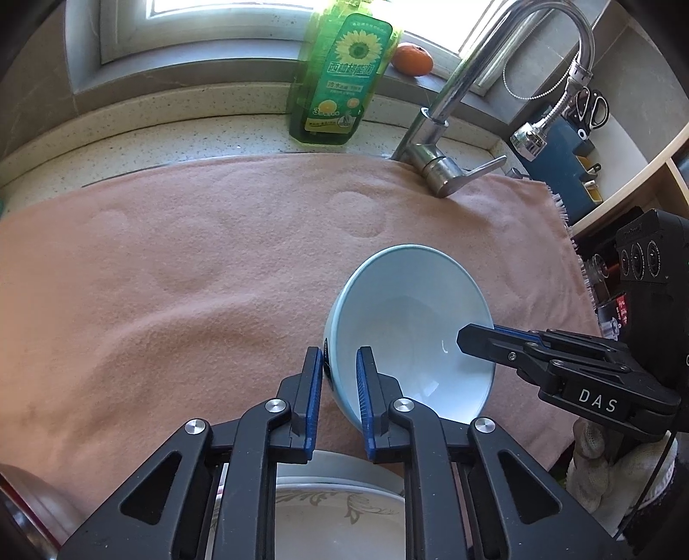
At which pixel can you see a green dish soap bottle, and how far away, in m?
(340,82), 0.214 m

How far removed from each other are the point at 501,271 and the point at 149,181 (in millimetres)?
371

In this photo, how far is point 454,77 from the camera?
0.592ft

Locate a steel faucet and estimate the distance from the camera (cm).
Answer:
(443, 172), 24.1 cm

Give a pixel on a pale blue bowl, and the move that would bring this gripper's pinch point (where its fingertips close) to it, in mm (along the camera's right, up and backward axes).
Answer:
[408,319], offset (41, 15, -24)

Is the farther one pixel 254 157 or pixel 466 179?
pixel 466 179

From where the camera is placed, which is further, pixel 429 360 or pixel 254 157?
pixel 254 157

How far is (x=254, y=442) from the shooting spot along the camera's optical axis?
6.1 centimetres

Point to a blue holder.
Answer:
(563, 168)

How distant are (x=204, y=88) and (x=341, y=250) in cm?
27.5

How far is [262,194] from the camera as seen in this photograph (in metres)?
0.202

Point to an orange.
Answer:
[412, 59]

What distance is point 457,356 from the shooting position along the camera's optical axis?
0.150m

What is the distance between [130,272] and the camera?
143 millimetres

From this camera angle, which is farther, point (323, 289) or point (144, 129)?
point (144, 129)

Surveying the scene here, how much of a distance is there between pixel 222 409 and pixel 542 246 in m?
0.450

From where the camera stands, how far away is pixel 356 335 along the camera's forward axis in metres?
0.134

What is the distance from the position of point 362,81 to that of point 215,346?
0.281 metres

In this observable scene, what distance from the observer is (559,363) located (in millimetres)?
83

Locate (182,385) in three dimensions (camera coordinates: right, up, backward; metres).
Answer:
(-0.094, -0.059, -0.131)

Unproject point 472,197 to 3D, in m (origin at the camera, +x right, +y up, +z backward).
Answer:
(0.168, 0.113, -0.293)

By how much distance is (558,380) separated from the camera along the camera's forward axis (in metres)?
0.080

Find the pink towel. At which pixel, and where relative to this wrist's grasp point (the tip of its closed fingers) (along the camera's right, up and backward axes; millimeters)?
[193,280], offset (-97, 39, -27)
